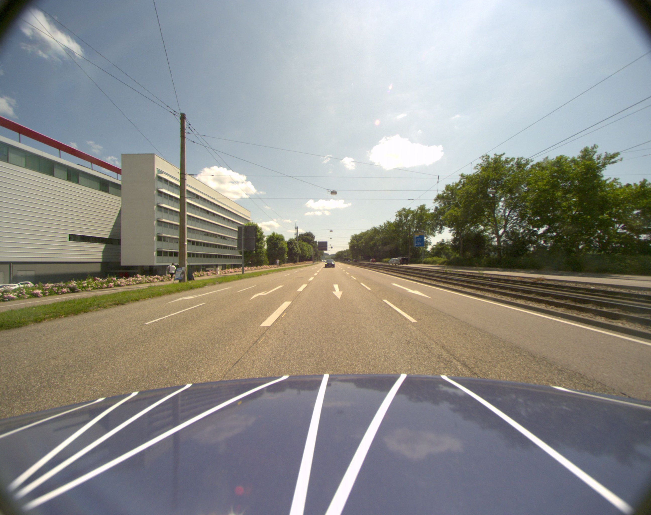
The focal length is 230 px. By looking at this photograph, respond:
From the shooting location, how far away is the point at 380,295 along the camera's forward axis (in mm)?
9993

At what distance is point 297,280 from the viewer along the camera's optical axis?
1880cm

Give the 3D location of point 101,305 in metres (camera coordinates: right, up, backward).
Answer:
(-8.47, -1.71, -8.60)

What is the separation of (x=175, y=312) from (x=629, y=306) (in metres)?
14.6

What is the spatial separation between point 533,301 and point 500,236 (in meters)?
33.2

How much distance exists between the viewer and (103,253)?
183 ft

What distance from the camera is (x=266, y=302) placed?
925 cm

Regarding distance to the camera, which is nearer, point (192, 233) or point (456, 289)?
point (456, 289)

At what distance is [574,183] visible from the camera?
2470cm

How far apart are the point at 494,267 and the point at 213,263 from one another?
73953 millimetres

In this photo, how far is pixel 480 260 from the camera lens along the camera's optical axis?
3697 centimetres

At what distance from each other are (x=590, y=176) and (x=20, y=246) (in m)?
84.3

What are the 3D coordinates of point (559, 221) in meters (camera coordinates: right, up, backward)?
(24.50, 4.03, -24.03)

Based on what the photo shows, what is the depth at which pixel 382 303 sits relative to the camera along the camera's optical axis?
8.35m

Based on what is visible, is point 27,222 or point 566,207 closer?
point 566,207

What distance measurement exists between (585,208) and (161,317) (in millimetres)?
34039

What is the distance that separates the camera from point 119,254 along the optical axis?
59966 mm

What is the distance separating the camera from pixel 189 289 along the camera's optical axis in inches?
525

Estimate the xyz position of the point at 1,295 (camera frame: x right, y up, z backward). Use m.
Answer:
(-13.56, -1.46, -9.53)

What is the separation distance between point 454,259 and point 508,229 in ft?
40.9

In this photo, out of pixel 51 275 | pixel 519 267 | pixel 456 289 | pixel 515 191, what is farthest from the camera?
pixel 51 275

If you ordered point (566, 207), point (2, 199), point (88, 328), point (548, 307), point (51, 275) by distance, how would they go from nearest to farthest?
point (88, 328) → point (548, 307) → point (566, 207) → point (2, 199) → point (51, 275)
